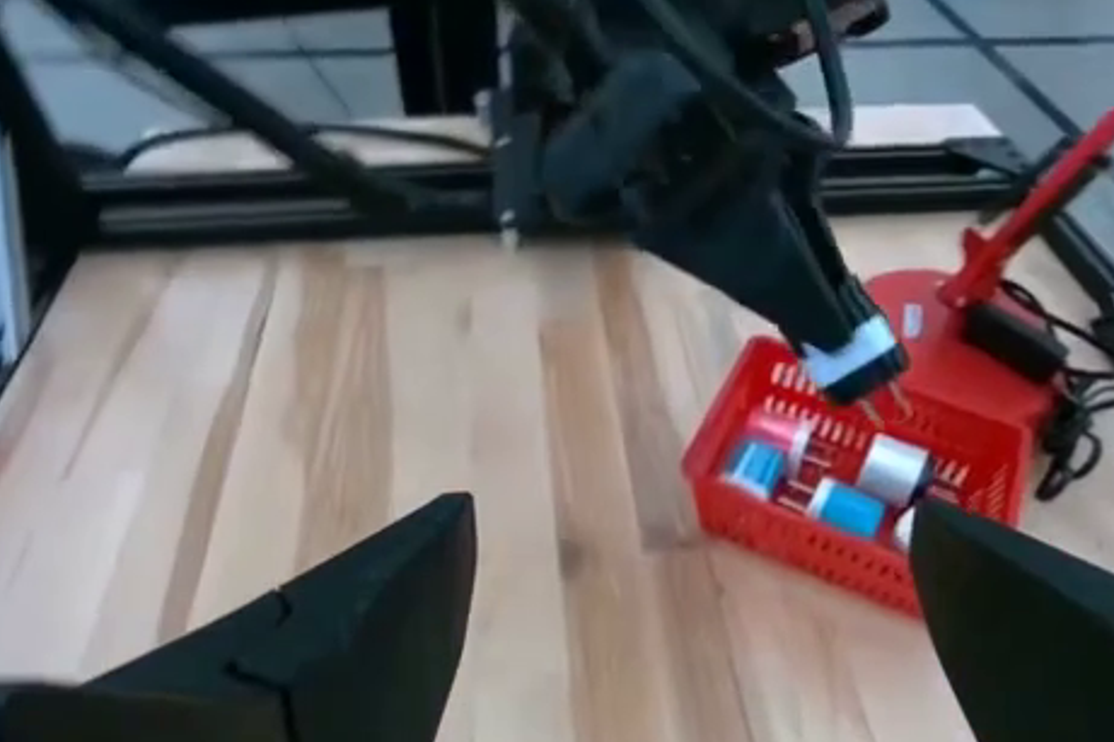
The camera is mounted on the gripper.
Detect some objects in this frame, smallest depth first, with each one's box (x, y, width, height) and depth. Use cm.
1. blue cylinder: [807, 476, 80, 63], 38.9 cm
2. white cylinder: [855, 435, 80, 70], 41.0 cm
3. blue cylinder: [723, 440, 65, 60], 41.1 cm
4. red plastic basket: [681, 338, 351, 278], 41.1 cm
5. red cylinder: [747, 408, 67, 61], 43.0 cm

